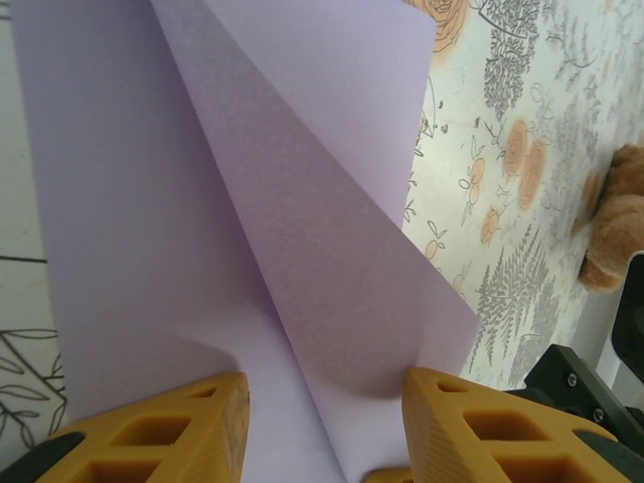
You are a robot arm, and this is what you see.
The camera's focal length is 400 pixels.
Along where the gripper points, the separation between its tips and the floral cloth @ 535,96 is 0.14 metres.
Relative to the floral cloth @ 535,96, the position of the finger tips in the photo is lower.
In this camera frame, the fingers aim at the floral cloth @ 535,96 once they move up.
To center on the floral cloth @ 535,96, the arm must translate right.
